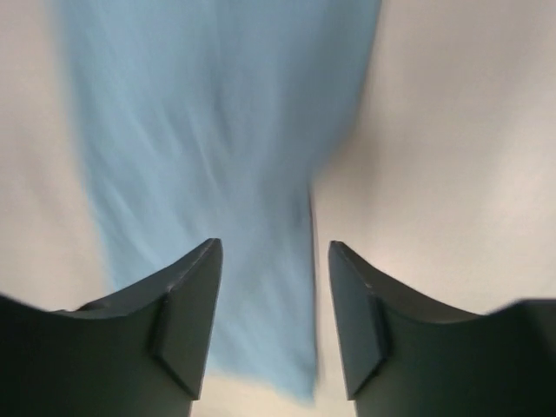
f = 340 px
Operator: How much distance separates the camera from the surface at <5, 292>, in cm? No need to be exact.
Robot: 39
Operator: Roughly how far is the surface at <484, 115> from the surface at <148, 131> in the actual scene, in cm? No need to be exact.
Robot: 22
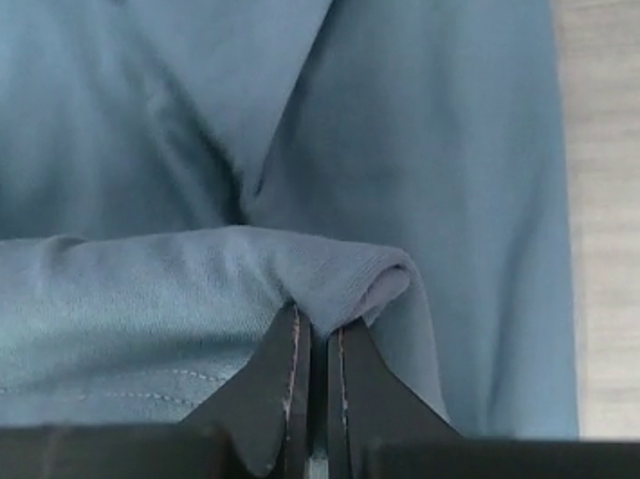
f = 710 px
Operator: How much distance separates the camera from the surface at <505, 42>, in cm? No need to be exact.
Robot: 20
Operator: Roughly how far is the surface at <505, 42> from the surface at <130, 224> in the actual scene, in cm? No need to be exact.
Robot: 13
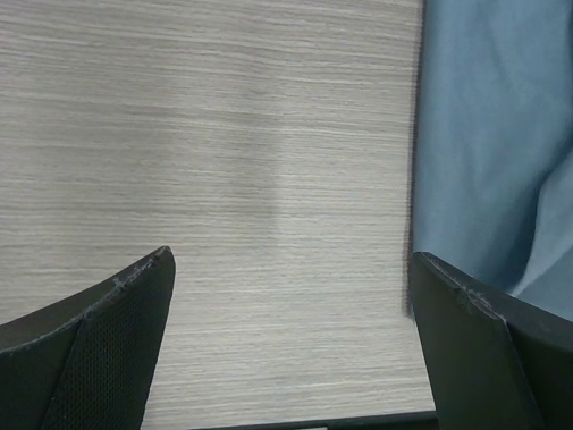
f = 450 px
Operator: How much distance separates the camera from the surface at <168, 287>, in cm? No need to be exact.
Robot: 14
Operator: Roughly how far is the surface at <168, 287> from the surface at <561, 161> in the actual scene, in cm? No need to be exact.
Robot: 36
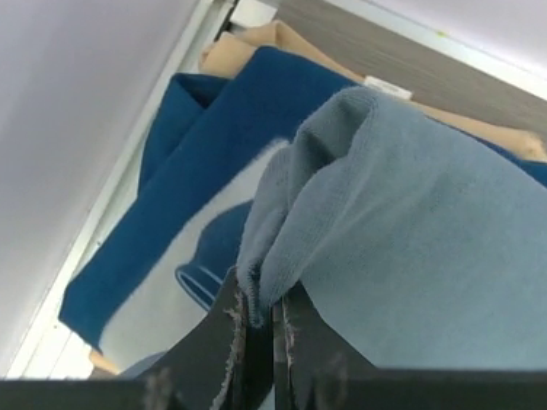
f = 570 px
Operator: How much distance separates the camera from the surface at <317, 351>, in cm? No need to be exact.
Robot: 9
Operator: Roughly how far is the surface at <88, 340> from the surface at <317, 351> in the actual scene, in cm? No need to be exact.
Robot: 25
